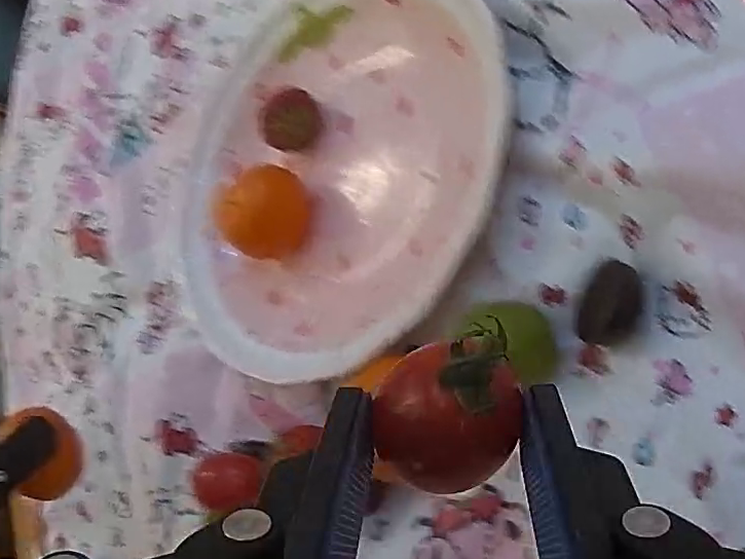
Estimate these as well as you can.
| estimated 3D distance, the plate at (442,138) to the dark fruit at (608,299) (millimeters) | 109 |
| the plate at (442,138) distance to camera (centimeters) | 25.9 |
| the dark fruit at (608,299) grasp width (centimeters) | 2.1 |
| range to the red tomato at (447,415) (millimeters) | 113 |
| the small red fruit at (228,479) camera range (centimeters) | 23.2 |
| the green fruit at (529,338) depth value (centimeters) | 19.4 |
